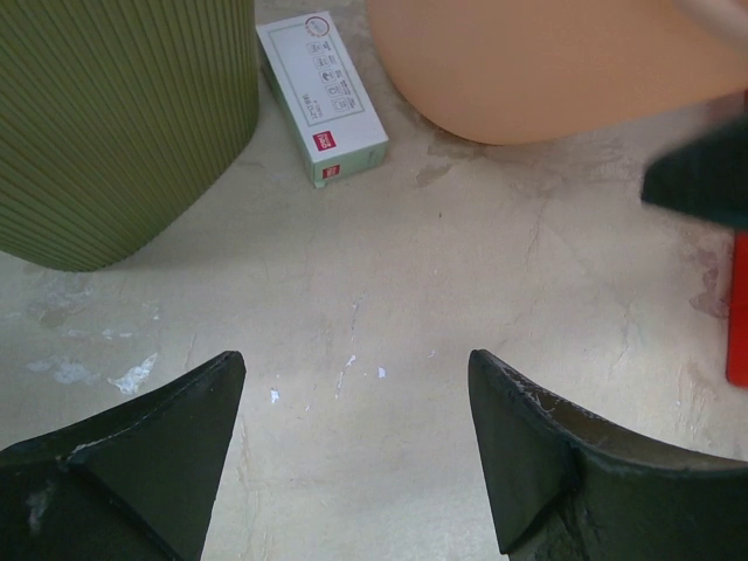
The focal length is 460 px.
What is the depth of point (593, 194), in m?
0.364
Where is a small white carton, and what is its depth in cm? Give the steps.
Pixel: (312, 76)
Edge pixels: (284, 109), (359, 77)
Apparent span = √((359 - 284)² + (109 - 77)²) = 82 px
Physical span ≈ 5.7 cm
Depth = focal length · physical span / apparent span = 460 · 5.7 / 82 = 32.0 cm
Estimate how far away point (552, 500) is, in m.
0.079
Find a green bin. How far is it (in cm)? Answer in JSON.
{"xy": [129, 96], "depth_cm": 20.6}
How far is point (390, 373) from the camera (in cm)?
30.6
